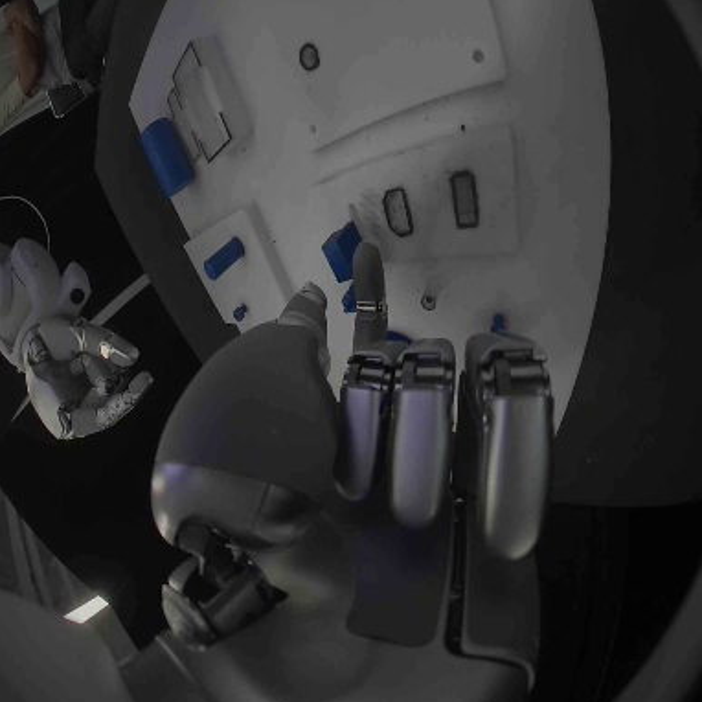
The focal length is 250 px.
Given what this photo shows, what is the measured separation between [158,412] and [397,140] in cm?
158.0

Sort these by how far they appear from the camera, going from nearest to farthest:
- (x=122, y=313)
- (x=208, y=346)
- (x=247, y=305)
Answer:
(x=247, y=305), (x=208, y=346), (x=122, y=313)

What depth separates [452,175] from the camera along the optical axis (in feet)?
0.347

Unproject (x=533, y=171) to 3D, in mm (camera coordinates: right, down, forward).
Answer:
(91, -65, 91)

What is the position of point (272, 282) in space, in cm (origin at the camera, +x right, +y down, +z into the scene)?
(-7.2, -5.1, 22.1)

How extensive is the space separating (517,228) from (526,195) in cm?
1.6

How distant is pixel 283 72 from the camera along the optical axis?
10.3 centimetres

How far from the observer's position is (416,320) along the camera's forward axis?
0.189 metres

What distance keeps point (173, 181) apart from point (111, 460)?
56.18 inches

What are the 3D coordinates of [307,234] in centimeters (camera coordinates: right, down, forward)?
(-3.3, -7.3, 18.5)

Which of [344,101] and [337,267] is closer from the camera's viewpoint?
[344,101]

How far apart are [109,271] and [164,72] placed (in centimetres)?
140.2

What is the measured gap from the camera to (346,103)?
10.5cm

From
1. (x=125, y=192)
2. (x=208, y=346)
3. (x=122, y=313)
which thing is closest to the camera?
(x=125, y=192)

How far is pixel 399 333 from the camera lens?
20.3cm

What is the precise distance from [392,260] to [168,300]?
58.8 cm

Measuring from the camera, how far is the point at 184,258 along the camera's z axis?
0.331 metres

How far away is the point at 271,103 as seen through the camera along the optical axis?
0.414ft

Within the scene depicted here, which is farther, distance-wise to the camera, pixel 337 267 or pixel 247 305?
pixel 247 305

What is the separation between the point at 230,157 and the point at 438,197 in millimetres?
166

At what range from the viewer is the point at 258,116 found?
0.135 metres

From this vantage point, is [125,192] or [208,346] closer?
[125,192]

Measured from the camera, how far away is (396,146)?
116mm
